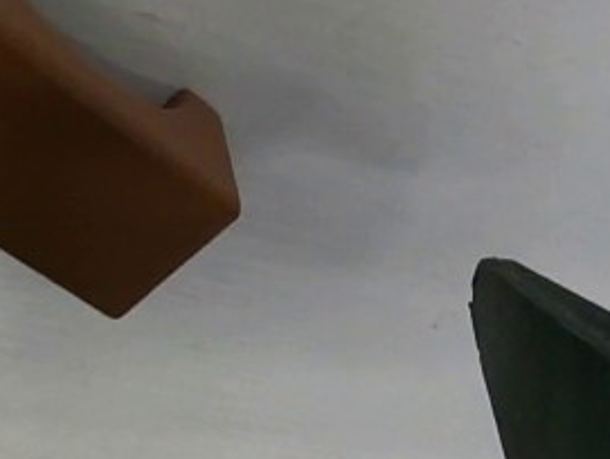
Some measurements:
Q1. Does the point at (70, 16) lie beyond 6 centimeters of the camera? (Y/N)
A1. Y

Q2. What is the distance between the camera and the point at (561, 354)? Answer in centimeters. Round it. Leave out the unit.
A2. 12

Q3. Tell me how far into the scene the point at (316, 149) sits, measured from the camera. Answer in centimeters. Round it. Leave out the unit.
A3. 16

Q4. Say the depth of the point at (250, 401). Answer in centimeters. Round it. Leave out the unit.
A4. 20

